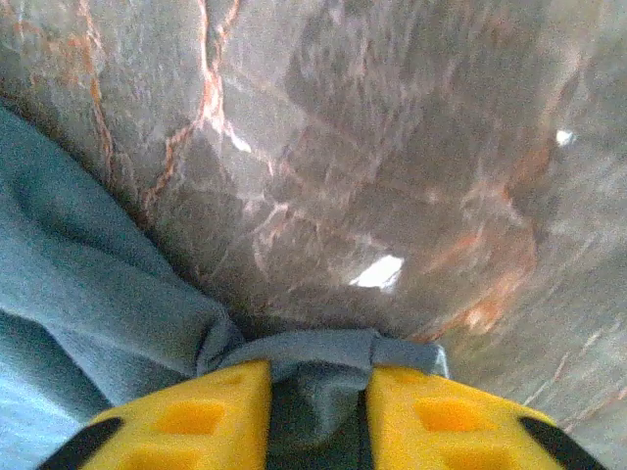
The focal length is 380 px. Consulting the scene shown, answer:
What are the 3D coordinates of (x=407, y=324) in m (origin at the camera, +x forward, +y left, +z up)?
(0.083, -0.020, -0.020)

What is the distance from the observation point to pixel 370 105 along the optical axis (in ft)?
0.20

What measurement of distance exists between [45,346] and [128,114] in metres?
0.07

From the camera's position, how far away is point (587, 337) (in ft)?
0.24

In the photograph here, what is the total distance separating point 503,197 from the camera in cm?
6.4

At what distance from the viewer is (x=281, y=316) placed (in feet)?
0.30

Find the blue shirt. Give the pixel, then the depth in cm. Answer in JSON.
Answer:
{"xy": [78, 284], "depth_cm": 7.6}

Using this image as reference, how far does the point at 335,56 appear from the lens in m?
0.06

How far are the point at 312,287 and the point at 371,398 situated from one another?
0.092 ft

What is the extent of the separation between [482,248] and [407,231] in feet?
0.04

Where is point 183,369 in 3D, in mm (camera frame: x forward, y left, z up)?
(85, 30, -31)

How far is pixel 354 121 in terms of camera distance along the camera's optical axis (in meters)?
0.06

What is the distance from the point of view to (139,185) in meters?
0.08

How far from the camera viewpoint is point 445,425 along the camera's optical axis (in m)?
0.07

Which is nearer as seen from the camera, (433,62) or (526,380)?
(433,62)

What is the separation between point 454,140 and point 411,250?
22 mm

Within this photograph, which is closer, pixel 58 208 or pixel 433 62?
pixel 433 62

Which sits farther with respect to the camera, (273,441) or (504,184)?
(273,441)
